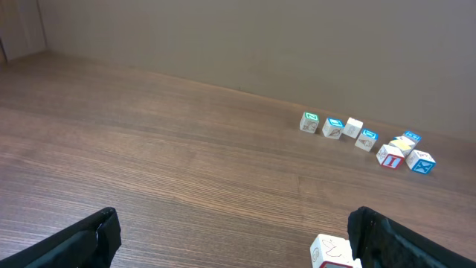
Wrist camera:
Q: How far across, left or right, is the pale cube at pixel [332, 129] from the jaws (centimetres)? No need to be exact. Write numbers in words.
A: right by nineteen centimetres
Q: How far in front of the end effector tip, along its axis, is the pale cube at pixel [332, 129] (centimetres)? No need to be exact. Write numbers in words.
A: thirty-seven centimetres
